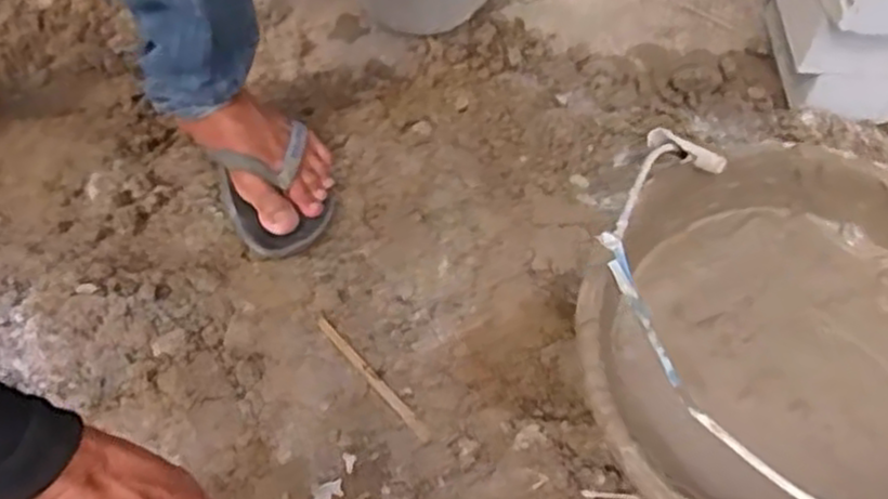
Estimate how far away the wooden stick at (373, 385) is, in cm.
70.6
